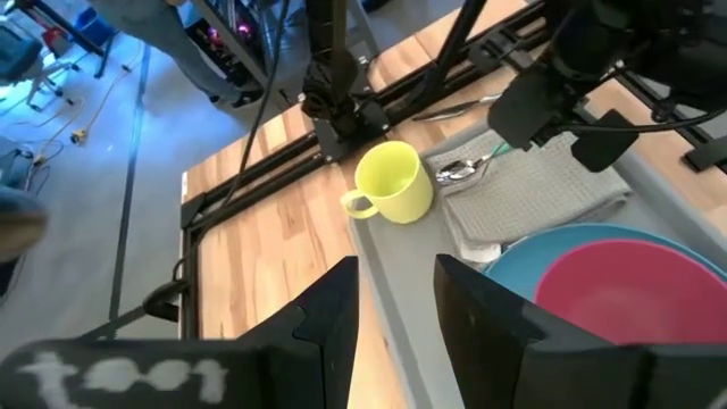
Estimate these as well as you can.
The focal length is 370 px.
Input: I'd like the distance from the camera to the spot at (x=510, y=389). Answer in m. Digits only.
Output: 0.06
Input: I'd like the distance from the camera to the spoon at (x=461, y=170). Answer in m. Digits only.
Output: 0.52
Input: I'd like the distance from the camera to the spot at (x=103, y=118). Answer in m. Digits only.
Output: 3.64
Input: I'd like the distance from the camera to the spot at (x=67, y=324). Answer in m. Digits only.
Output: 2.27
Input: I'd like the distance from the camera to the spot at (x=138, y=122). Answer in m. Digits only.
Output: 3.28
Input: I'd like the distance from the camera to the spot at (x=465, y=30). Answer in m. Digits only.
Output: 0.53
